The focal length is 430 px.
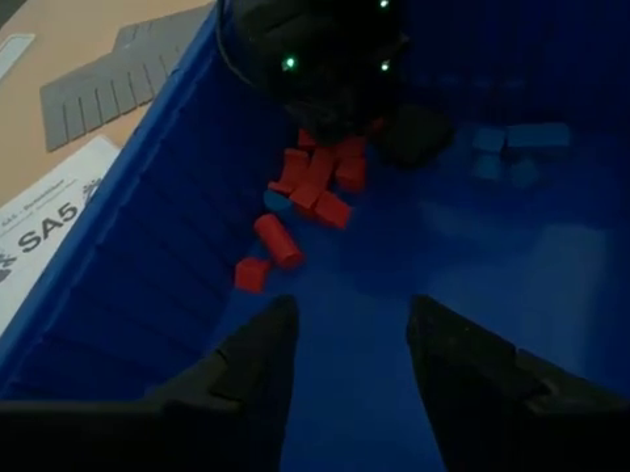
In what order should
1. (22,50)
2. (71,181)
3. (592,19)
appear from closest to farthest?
(592,19)
(71,181)
(22,50)

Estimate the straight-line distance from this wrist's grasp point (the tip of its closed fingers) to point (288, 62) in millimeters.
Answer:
243

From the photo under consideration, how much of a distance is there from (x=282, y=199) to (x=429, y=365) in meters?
0.413

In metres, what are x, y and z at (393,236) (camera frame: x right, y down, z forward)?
(0.084, 0.001, 0.460)

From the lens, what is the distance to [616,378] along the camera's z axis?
35.0cm

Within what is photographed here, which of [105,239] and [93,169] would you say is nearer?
[105,239]

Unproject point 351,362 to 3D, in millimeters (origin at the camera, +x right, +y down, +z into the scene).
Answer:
(35, 122, 407)

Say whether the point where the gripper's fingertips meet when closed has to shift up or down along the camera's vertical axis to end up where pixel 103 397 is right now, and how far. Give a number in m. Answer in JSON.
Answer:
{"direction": "down", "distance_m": 0.104}

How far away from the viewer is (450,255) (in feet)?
1.427

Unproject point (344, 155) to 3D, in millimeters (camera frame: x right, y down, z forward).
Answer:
(35, -95, 503)

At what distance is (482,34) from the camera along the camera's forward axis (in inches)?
15.89

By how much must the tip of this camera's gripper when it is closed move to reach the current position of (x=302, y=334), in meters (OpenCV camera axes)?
(-0.023, 0.081, 0.322)

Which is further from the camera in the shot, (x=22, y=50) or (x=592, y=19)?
(x=22, y=50)

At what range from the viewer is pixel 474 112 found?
484mm

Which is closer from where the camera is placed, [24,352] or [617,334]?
[24,352]

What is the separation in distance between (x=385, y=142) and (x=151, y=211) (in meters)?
0.208

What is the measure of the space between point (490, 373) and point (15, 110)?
95.2cm

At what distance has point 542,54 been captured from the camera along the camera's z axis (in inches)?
15.76

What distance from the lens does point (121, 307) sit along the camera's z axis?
0.326 m

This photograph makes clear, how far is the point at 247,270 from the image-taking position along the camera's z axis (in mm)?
465

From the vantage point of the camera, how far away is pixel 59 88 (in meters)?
0.778

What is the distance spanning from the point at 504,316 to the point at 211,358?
1.258ft

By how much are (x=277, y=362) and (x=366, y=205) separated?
41.9 cm

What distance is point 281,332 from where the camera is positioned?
0.268 feet

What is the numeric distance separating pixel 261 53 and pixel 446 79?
0.246 metres

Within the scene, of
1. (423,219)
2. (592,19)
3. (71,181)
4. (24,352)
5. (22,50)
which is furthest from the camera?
(22,50)

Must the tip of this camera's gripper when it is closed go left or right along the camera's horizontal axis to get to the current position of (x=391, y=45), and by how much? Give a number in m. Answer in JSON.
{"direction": "right", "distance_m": 0.053}
